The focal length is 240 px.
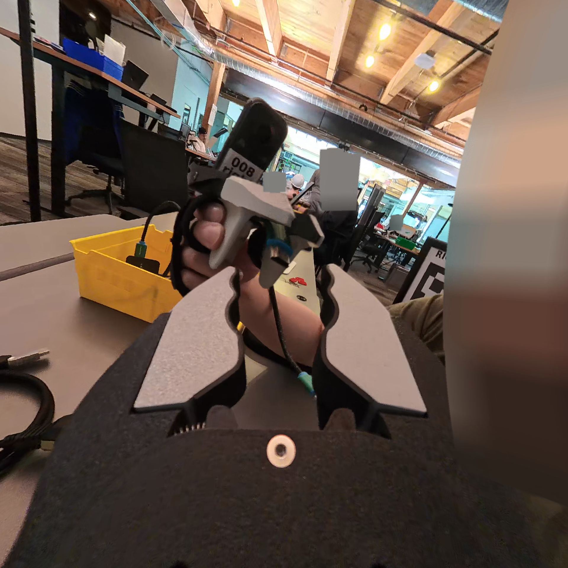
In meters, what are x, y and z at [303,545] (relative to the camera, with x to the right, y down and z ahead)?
(0.003, 0.042, 0.038)

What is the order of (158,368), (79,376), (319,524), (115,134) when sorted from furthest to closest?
1. (115,134)
2. (79,376)
3. (158,368)
4. (319,524)

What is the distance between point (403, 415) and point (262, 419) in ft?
1.073

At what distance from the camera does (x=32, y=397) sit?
0.260 m

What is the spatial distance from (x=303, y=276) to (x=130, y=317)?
28.95 inches

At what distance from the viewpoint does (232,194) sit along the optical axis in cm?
14.2

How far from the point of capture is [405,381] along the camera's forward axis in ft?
0.223

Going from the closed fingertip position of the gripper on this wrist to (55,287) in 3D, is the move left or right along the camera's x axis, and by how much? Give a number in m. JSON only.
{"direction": "left", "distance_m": 0.395}

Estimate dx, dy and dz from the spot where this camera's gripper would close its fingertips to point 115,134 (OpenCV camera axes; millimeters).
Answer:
(-1800, -1593, 2404)

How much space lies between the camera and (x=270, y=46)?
14.837ft

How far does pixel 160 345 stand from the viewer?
0.255ft

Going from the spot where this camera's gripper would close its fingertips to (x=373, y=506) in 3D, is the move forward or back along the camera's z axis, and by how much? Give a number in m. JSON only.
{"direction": "back", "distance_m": 0.102}

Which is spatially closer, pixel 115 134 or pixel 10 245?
pixel 10 245

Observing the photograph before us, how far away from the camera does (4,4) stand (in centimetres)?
321.5

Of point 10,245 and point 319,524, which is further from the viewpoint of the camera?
point 10,245

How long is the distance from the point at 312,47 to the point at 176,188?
544.5cm

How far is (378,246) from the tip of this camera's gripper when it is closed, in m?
5.223

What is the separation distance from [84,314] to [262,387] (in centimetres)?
31.2

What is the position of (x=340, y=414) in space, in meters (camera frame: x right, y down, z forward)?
(0.014, 0.032, 0.059)

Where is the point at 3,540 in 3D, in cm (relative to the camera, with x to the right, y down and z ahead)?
(-20.6, 18.9, 17.5)

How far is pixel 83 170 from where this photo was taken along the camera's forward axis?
147.23 inches

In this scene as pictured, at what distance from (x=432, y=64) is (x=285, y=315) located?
4.576 meters

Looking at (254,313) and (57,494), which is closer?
(57,494)

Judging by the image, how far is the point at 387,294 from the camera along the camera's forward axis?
381.4cm

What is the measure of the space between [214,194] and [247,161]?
9.5 centimetres

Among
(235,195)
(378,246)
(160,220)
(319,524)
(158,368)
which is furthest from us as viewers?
(378,246)

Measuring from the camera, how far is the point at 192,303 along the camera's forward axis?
9.6 centimetres
